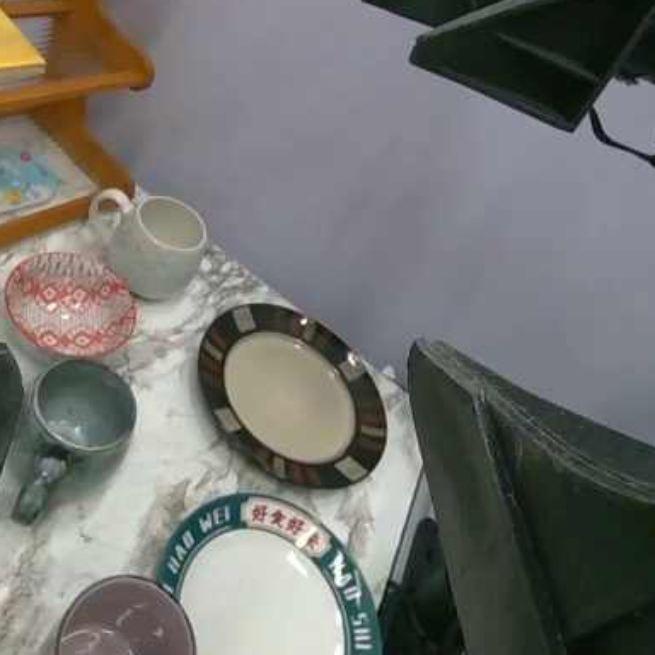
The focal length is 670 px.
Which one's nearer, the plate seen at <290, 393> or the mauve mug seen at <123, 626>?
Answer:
the mauve mug
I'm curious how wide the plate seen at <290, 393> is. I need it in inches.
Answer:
9 in
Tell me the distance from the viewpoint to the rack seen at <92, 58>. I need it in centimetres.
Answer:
70 cm
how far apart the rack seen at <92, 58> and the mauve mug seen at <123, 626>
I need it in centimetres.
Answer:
54 cm
